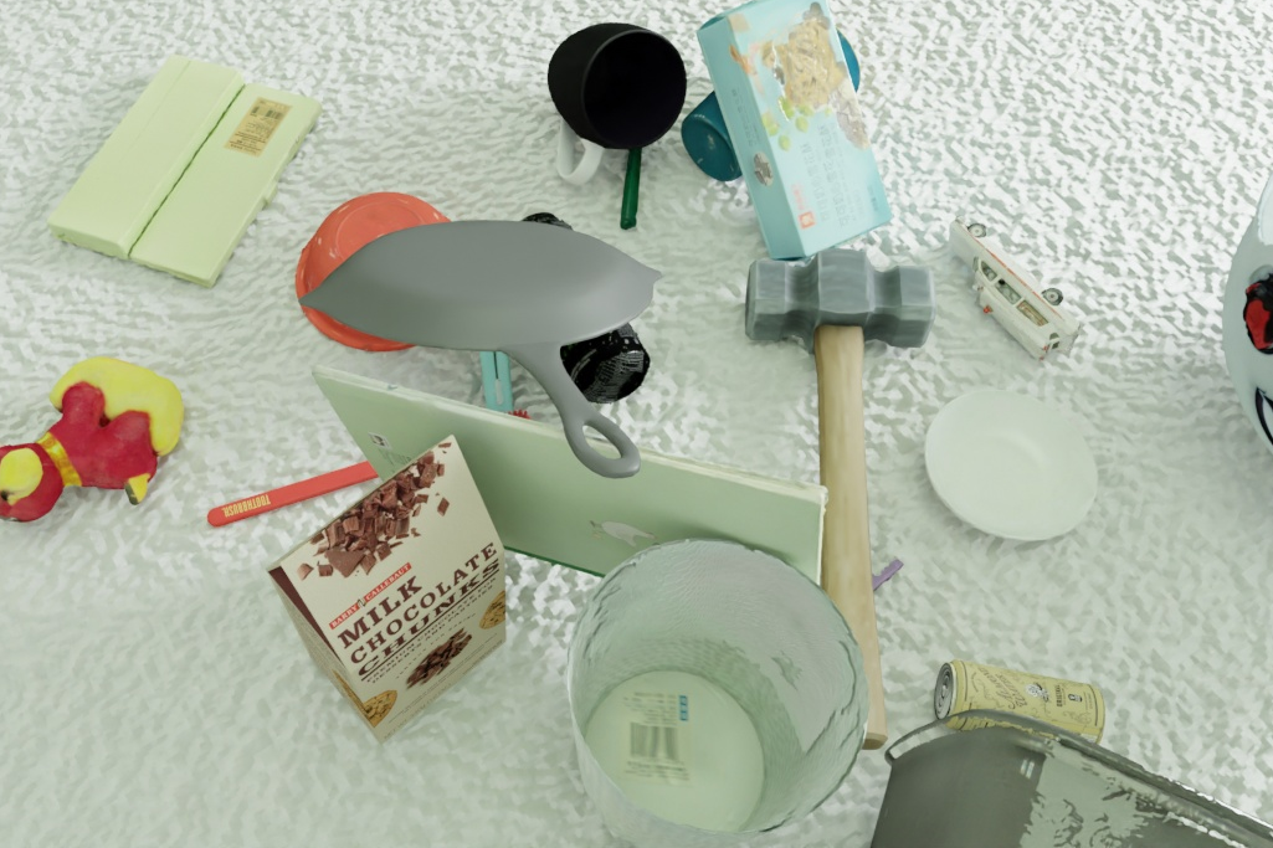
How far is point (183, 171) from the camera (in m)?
0.839
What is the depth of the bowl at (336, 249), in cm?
79.0
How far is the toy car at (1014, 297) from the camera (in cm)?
77.7
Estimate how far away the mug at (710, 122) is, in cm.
84.1
